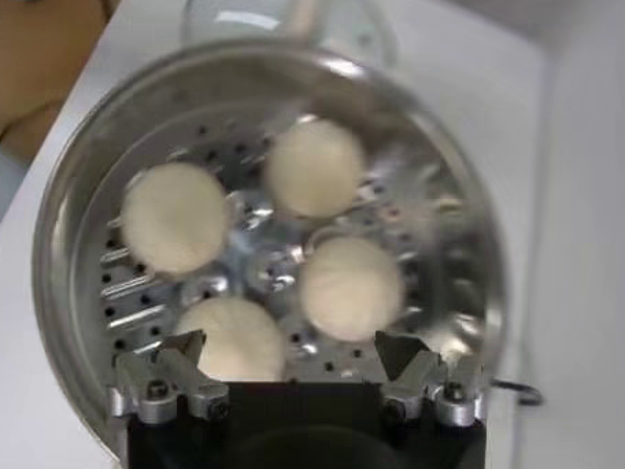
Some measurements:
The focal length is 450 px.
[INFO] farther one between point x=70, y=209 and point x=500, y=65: Point x=500, y=65
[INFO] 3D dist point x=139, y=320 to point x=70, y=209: 0.088 m
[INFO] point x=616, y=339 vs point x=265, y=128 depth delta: 0.093 m
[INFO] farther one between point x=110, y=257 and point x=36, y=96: Point x=36, y=96
